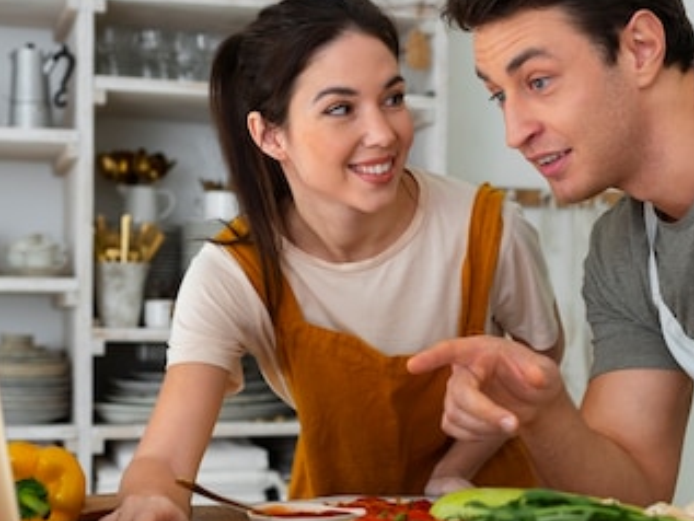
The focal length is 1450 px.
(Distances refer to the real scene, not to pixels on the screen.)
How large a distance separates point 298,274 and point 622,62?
2.30ft

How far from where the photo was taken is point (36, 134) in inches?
152

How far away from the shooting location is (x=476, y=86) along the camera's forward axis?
175 inches

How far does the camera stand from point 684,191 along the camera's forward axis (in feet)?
6.28

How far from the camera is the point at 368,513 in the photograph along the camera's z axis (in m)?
1.63

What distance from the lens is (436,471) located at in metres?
2.41

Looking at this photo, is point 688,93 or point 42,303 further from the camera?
point 42,303

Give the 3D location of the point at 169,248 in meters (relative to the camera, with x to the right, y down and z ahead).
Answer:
(-0.48, -0.03, 4.05)

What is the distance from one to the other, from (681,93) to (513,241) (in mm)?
602

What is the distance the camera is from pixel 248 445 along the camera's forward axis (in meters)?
3.98

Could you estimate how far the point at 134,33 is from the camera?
4019mm

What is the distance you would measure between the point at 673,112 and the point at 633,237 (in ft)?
0.76

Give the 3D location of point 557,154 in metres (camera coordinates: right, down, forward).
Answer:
(0.28, -0.14, 1.93)

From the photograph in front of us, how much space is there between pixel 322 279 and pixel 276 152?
234 mm

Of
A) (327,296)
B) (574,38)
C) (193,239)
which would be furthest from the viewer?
(193,239)

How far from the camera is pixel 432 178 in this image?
2.56 meters

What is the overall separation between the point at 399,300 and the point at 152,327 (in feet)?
5.30

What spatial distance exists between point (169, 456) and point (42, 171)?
229 centimetres

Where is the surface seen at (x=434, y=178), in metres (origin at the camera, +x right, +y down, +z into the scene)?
(0.15, -0.14, 2.56)

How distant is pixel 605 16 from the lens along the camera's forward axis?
1.92 metres

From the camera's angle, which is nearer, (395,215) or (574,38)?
(574,38)

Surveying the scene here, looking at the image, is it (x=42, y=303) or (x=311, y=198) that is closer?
(x=311, y=198)

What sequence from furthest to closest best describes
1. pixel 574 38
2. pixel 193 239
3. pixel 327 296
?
pixel 193 239
pixel 327 296
pixel 574 38
